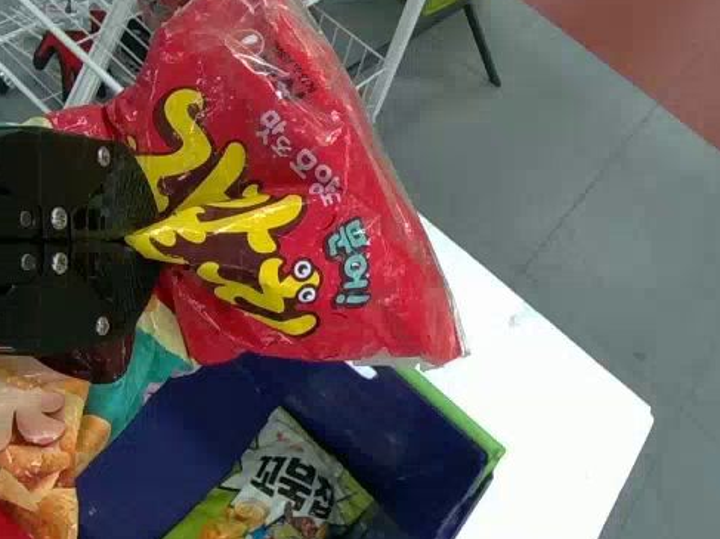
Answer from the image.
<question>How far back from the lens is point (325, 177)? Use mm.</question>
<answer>The depth is 194 mm.</answer>
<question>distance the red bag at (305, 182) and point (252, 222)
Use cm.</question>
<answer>Best guess: 2.3 cm.</answer>
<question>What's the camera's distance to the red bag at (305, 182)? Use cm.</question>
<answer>About 19.4 cm.</answer>
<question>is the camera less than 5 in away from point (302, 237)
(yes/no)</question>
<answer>no</answer>
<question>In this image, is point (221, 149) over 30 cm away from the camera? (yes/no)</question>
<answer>no</answer>
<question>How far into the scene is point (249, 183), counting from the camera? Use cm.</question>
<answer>19.9 cm from the camera.</answer>
